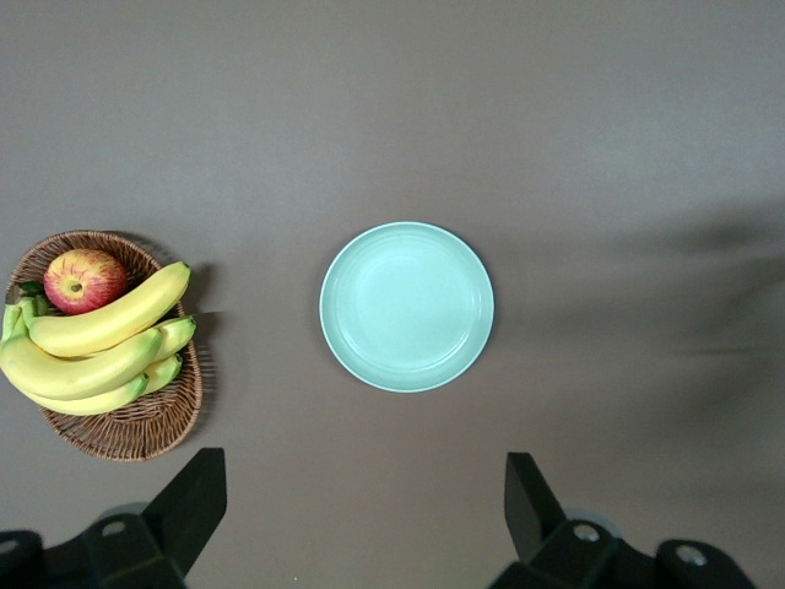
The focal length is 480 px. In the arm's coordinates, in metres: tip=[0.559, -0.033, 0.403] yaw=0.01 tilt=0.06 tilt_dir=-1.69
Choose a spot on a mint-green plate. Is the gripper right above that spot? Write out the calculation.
Mint-green plate: pixel (407, 293)
Spot straight below the gripper: (390, 303)
Gap right in the picture ≈ 0.021 m
Gap up in the picture ≈ 0.012 m
Picture right, in the arm's axes = (cos(yaw), sin(yaw)) = (cos(0.01), sin(0.01)) = (1.000, 0.010)
Picture up, in the arm's axes = (-sin(yaw), cos(yaw)) = (-0.010, 1.000)
Move = gap right × picture right + gap up × picture up = 0.021 × (1.000, 0.010) + 0.012 × (-0.010, 1.000) = (0.021, 0.012) m
Target = tip + move = (0.559, -0.033) + (0.021, 0.012) = (0.580, -0.021) m
Distance to move = √(0.021² + 0.012²) = 0.024 m
Lined up (within 0.02 m)? 0.024 ≥ 0.02, so no
